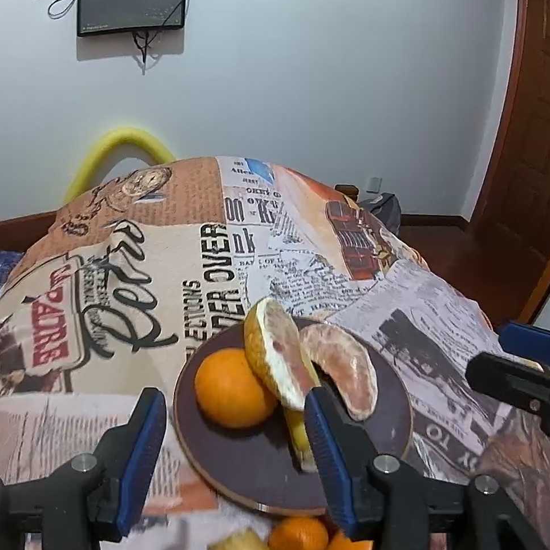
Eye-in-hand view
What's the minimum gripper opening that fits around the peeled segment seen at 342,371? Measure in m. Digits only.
0.041
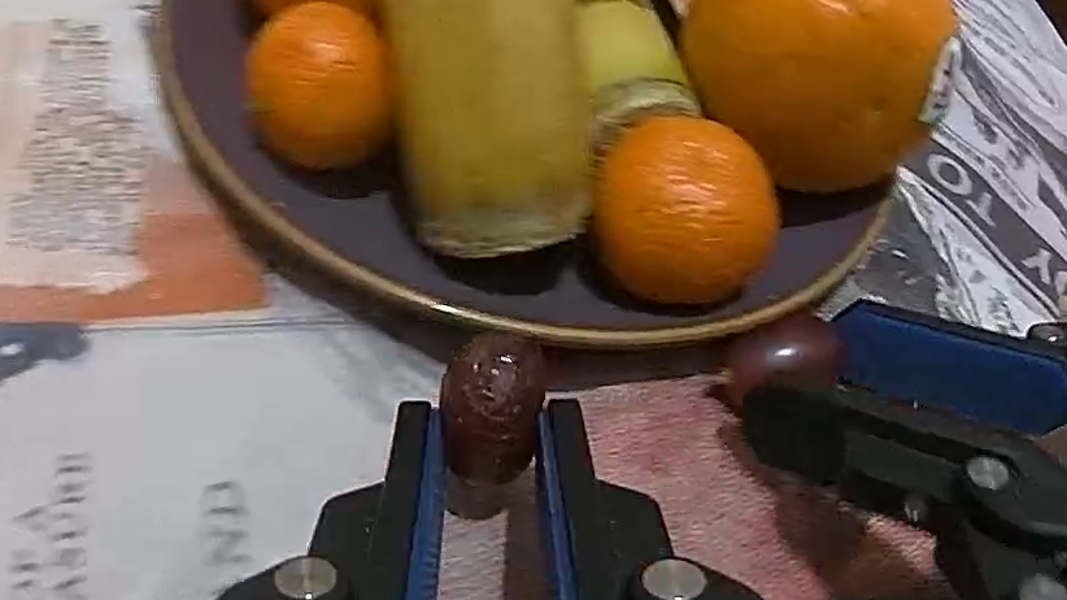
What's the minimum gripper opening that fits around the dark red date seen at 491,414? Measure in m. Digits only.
0.014
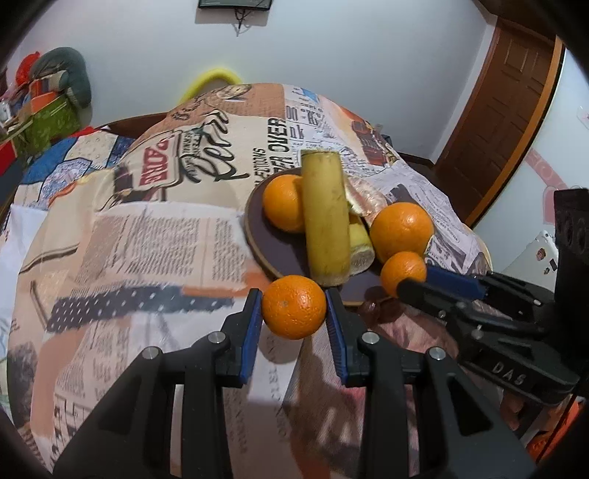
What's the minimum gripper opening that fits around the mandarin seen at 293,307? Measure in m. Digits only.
0.031
